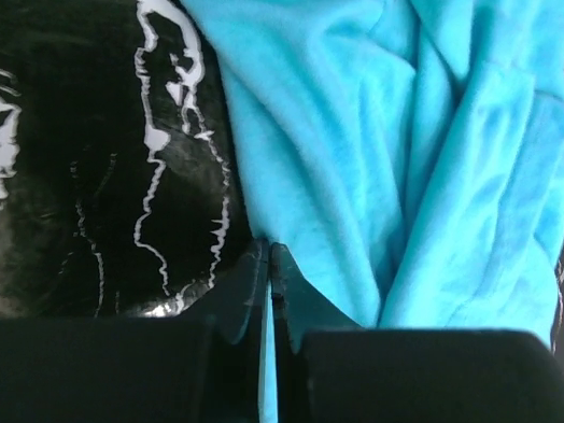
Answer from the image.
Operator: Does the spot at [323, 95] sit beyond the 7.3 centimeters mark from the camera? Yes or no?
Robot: yes
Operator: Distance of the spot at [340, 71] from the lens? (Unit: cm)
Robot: around 14.0 centimeters
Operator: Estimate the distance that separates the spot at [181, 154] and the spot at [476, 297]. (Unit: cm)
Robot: around 14.6 centimeters
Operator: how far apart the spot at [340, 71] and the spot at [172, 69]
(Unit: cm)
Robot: around 5.5 centimeters
